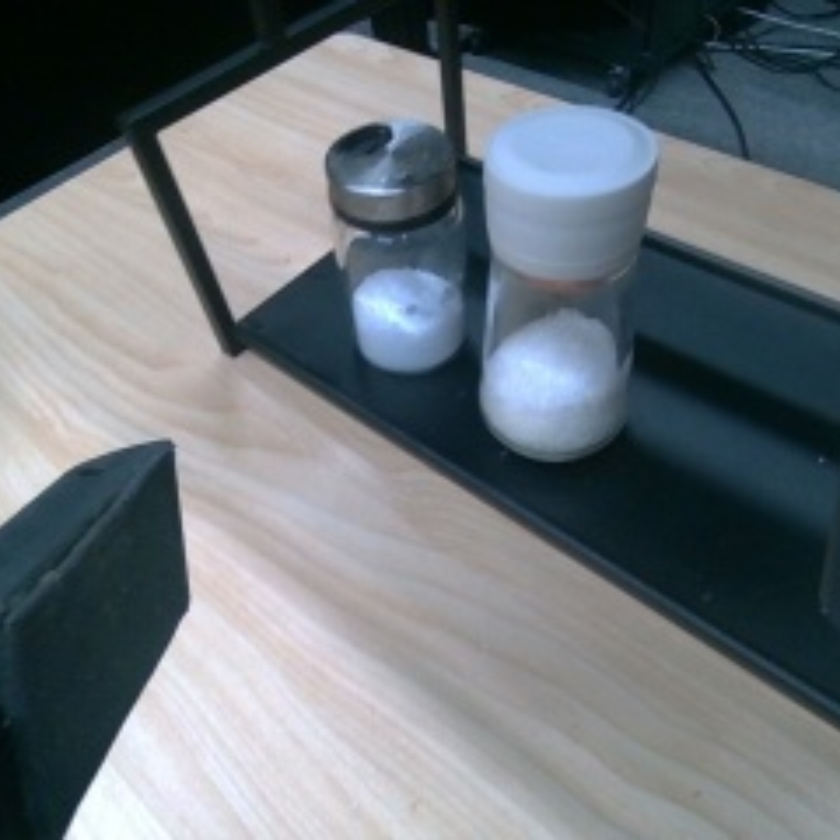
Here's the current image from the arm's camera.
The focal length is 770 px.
Prompt: If the taller white-capped jar near (558, 278) drifted to the right in the image and the metal-lidded shaker near (397, 246) didn't move, would the two get closer horizontally?
Response: no

Prompt: If this image were projected onto a thin translucent screen, which side of the taller white-capped jar near (558, 278) would the metal-lidded shaker near (397, 246) seem to be on, right or left, to someone standing behind the screen?
Response: right

